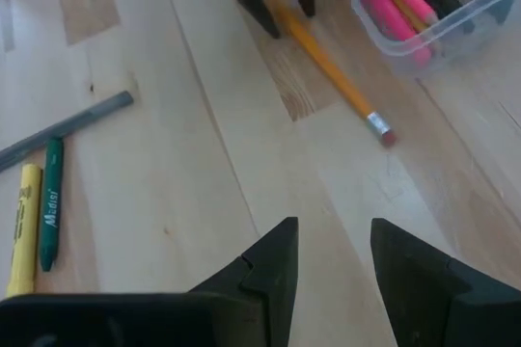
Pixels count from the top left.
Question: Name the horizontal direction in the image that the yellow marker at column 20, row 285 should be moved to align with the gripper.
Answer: right

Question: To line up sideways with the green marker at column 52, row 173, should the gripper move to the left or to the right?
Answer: left

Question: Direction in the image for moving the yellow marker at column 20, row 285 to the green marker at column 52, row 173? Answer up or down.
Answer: up

